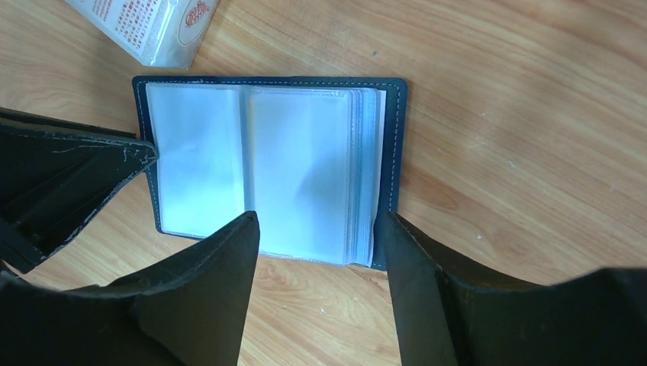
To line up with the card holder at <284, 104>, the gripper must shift left.
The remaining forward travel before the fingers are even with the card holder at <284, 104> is 5.3 cm.
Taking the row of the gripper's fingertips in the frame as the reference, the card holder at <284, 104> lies above it.
